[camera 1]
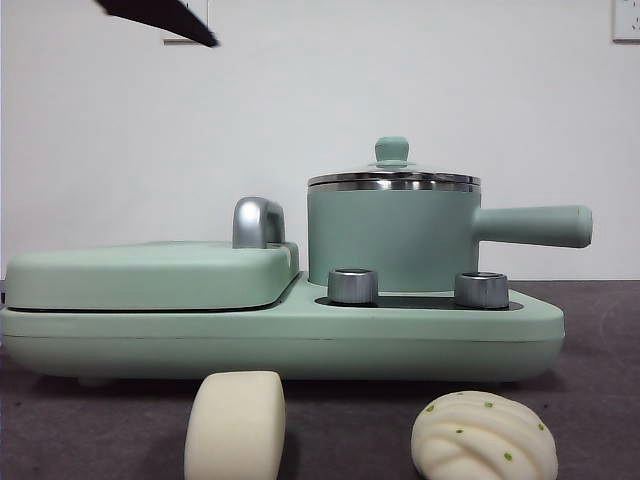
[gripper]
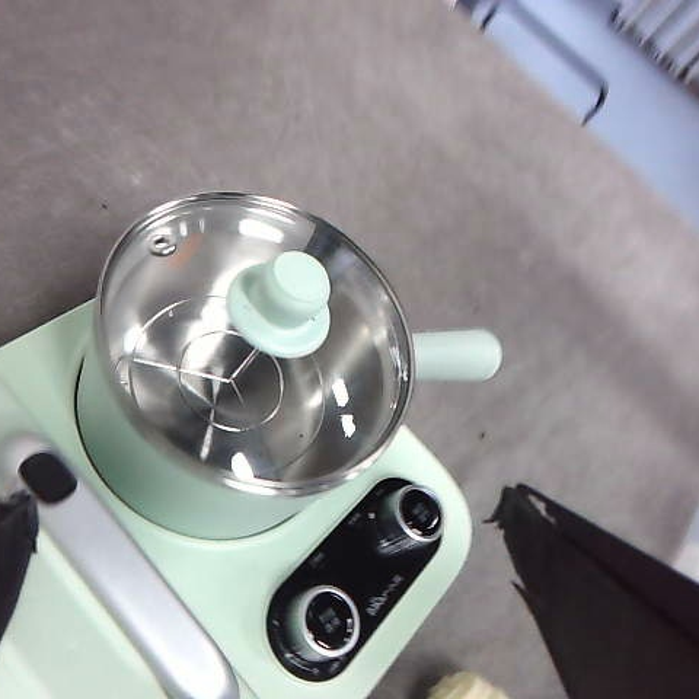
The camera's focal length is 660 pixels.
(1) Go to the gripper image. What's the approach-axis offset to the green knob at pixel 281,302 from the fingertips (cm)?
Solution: 16.2 cm
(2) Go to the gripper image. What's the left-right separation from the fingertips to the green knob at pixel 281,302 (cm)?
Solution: 0.3 cm to the right
